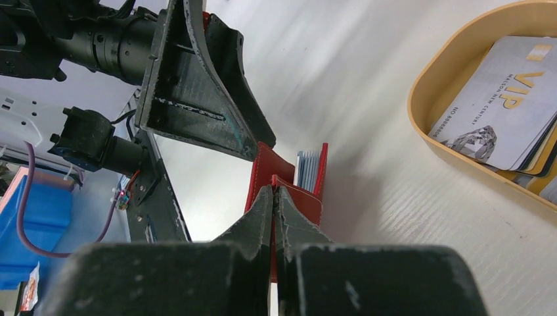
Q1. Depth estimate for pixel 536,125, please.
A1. About 15.8 cm from the camera.

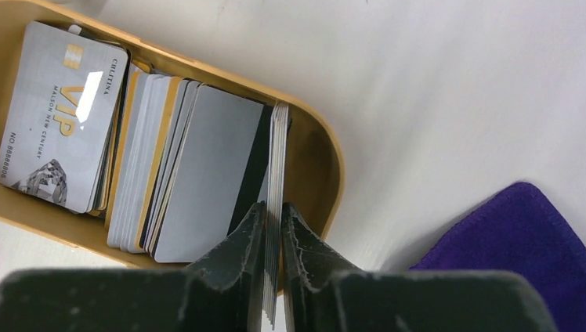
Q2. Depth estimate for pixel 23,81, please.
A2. About 16.6 cm from the camera.

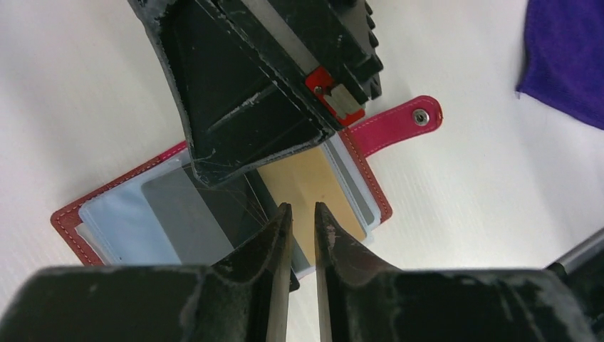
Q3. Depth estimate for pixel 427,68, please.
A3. About 20.4 cm from the camera.

